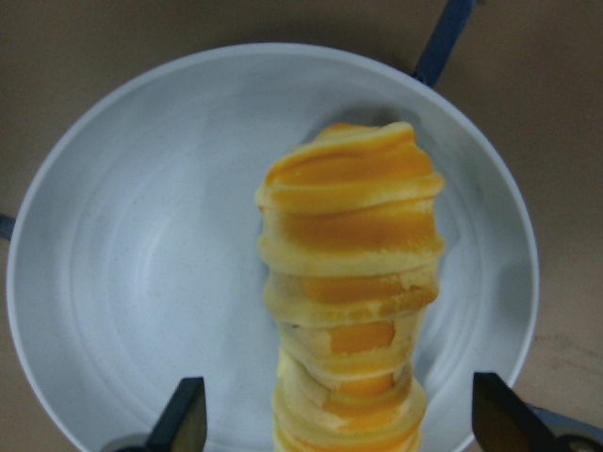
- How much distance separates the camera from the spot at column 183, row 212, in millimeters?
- 180 mm
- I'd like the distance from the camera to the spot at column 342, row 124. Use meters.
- 0.153 m
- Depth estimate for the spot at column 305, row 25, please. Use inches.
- 6.3 in
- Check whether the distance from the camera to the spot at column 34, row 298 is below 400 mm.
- yes
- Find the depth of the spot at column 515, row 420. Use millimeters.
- 116 mm
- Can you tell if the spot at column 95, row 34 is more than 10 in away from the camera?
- no
